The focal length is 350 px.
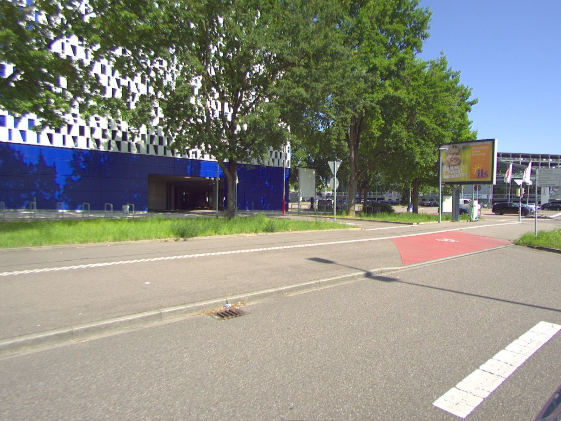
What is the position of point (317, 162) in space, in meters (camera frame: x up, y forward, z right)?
(6.49, 49.17, 5.35)

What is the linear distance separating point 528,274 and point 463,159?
1749cm

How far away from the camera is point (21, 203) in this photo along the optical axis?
23372mm

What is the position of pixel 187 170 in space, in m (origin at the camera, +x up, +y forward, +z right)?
(3.39, 31.07, -8.17)

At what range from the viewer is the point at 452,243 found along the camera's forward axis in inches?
503

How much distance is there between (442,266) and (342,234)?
6035 mm

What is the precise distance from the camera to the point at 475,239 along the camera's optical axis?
13989mm

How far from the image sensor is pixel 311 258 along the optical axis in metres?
8.70

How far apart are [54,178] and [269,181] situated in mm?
19211

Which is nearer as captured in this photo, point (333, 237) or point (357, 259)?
point (357, 259)

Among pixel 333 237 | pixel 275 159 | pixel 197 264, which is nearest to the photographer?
pixel 197 264

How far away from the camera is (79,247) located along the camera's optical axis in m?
9.44

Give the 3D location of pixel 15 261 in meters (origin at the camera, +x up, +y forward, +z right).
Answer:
(-1.02, 7.62, -5.54)

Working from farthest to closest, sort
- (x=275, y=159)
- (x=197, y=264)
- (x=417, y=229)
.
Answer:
(x=275, y=159) → (x=417, y=229) → (x=197, y=264)

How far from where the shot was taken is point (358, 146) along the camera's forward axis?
2777 centimetres

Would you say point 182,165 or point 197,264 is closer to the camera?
point 197,264

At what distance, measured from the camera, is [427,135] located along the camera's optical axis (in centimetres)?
2867

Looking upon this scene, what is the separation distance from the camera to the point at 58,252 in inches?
343

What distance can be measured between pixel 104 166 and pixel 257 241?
2009cm

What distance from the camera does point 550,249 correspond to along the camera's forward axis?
1195 cm

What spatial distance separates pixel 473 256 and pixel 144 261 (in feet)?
29.6

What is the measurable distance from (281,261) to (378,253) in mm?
3443
